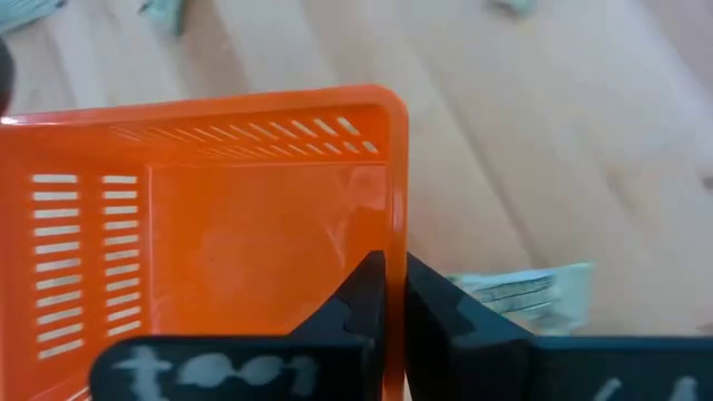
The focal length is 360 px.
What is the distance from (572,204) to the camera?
158 millimetres

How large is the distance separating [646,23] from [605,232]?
0.095 m

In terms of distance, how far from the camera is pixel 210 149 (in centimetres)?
14.3

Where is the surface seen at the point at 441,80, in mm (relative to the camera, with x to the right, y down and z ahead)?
(41, -60, 177)

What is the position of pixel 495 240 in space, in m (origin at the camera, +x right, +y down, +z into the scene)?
(0.062, 0.016, 0.164)

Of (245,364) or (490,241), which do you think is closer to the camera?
(245,364)

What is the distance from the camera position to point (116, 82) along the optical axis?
0.726 ft

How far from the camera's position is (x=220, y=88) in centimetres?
20.4

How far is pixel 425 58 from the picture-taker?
0.180 metres

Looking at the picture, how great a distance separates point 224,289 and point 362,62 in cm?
13.2

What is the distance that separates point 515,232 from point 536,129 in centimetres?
4.8

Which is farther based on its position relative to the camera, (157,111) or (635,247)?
(635,247)

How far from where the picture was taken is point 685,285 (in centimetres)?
14.6

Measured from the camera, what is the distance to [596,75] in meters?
0.161

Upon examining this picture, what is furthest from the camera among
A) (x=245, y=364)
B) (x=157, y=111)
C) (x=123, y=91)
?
(x=123, y=91)

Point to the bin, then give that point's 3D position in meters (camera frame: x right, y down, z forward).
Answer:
(223,212), at (-0.063, 0.004, 0.168)

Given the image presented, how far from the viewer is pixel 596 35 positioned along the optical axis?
0.535ft

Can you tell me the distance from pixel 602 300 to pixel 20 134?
0.233 meters
